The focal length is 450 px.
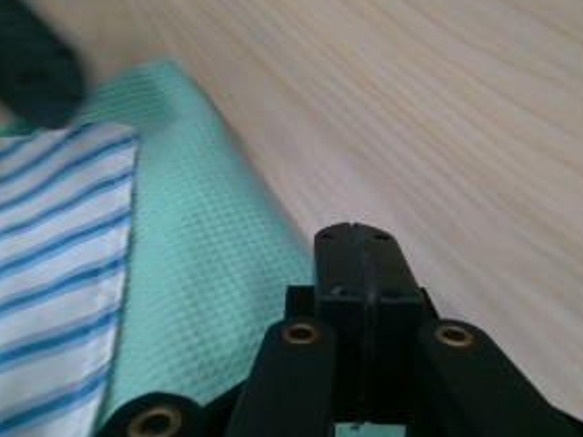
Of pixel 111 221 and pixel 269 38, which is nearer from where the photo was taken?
pixel 111 221

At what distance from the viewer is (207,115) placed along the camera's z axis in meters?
0.182

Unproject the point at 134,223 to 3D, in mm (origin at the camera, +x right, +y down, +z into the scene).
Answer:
(-54, 2, 158)

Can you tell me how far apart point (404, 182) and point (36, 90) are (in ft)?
0.392

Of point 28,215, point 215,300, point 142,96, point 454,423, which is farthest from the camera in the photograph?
point 142,96

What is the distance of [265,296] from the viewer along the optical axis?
12.3 cm

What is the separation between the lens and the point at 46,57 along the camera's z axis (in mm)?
125

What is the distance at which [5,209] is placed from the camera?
0.556 feet

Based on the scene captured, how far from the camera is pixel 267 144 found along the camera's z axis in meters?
0.179

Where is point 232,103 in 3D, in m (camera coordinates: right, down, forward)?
(-0.025, -0.049, 0.193)

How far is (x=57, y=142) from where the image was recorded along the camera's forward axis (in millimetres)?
181

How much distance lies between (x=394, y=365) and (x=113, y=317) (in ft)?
0.327

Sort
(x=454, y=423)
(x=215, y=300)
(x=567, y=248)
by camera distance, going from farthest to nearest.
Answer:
(x=567, y=248) > (x=215, y=300) > (x=454, y=423)

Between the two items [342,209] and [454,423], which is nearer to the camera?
[454,423]

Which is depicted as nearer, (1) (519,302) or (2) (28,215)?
(1) (519,302)

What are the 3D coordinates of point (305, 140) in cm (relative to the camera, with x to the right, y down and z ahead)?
(0.5, -3.1, 17.9)

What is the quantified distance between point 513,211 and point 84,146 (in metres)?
0.161

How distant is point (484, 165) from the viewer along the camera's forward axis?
165 mm

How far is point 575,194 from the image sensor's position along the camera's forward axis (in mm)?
156

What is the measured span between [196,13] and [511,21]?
15.0 centimetres

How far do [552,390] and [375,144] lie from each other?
10.1 cm

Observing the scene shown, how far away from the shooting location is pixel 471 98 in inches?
7.17

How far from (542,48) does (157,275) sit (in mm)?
184
